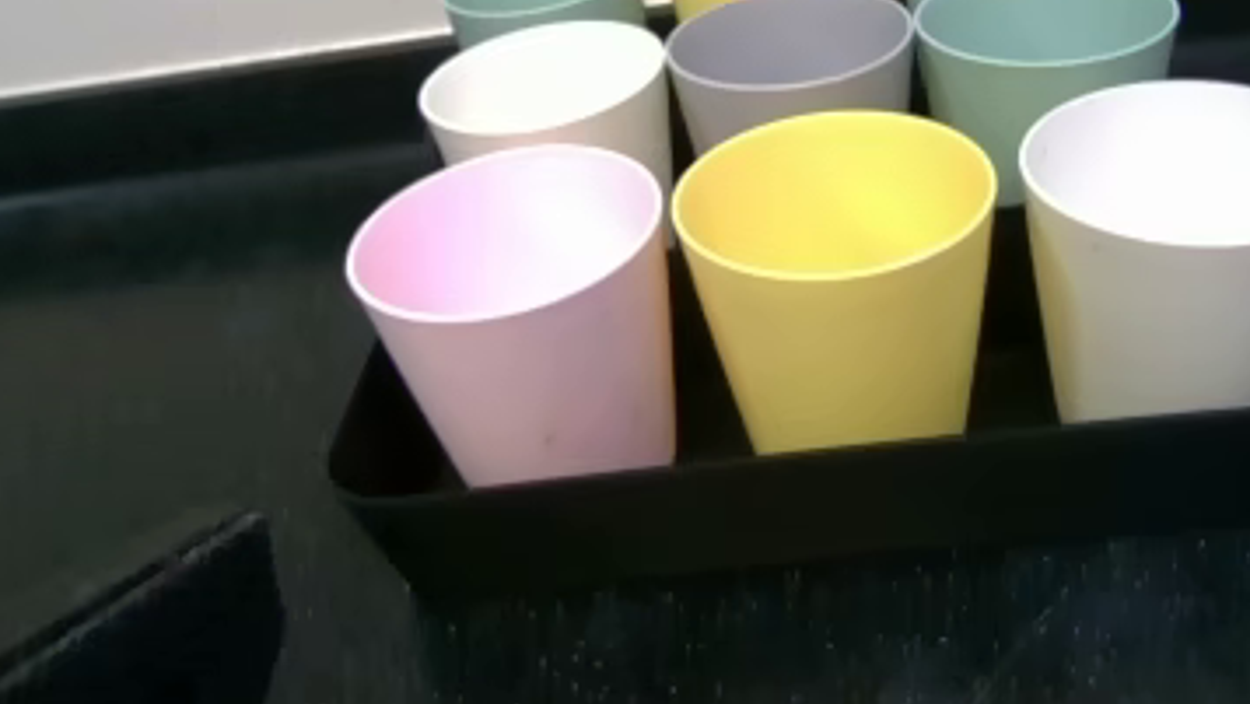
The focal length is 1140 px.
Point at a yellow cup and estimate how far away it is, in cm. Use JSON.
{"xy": [835, 278], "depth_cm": 23.6}
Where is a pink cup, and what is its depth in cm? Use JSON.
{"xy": [519, 313], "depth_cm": 24.1}
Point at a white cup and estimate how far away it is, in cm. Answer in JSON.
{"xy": [1195, 250], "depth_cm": 23.3}
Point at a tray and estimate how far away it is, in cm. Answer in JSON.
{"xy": [852, 502], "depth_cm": 26.8}
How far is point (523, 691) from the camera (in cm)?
26.3
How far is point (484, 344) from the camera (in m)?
0.245
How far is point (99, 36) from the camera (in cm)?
48.1
